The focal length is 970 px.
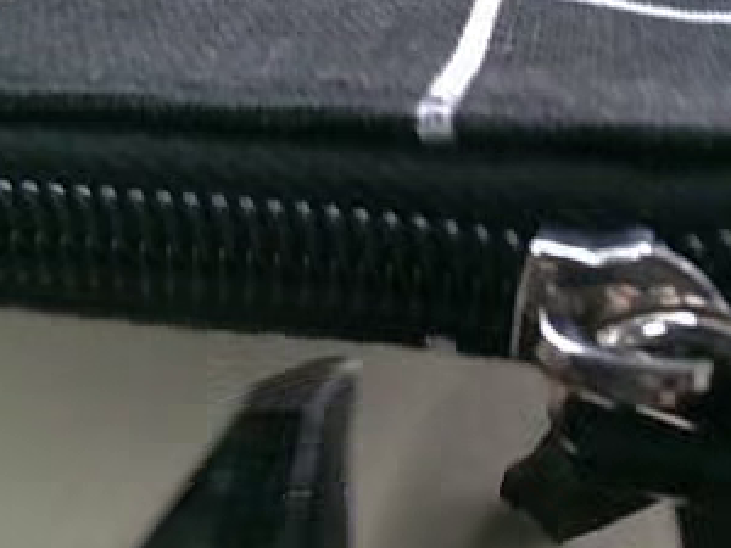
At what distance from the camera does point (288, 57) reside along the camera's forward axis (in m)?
0.078

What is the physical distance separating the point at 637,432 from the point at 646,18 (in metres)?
0.042

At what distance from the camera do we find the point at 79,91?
7.2cm

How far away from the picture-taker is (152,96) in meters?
0.071

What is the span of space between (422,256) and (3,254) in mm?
31

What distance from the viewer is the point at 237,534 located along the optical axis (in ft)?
0.225

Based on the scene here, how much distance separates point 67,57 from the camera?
8.0 centimetres

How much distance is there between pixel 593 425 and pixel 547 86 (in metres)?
0.026

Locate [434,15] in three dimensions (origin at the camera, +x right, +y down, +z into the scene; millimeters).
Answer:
(6, -23, 87)

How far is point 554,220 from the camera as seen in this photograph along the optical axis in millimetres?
64

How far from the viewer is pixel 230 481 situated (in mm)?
74

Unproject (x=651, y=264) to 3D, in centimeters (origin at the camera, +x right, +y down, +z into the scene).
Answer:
(1.9, -0.1, 6.1)

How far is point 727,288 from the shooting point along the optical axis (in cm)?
6.3

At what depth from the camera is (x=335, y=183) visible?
0.217 feet

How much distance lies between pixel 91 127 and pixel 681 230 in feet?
0.139

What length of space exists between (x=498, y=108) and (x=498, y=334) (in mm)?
16

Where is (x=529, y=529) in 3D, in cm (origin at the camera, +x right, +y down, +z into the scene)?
(1.8, 2.8, 10.3)

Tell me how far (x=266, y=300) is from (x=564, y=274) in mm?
21
